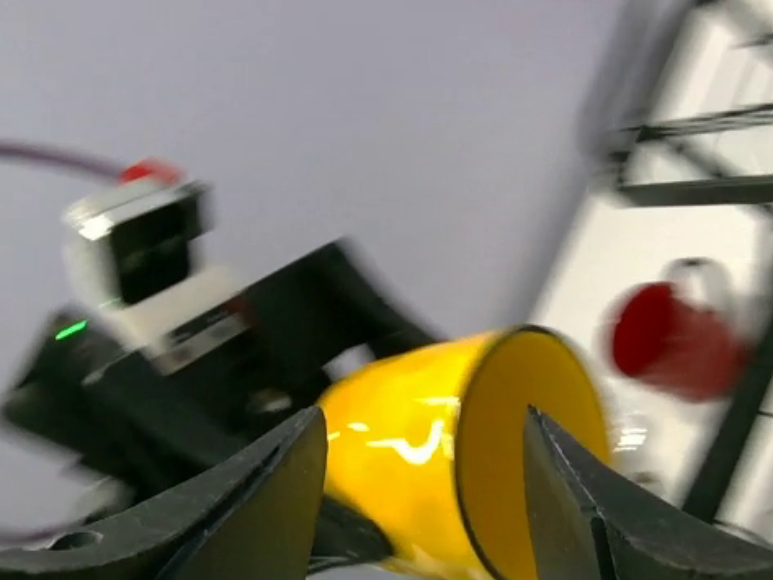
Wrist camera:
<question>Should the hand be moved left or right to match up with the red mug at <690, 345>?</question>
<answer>Right</answer>
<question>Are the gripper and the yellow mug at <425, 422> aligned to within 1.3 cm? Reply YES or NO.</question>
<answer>NO</answer>
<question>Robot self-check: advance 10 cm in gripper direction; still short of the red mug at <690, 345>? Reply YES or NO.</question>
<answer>YES</answer>
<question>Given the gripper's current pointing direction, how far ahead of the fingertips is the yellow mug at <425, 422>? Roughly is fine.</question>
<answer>Approximately 2 cm</answer>
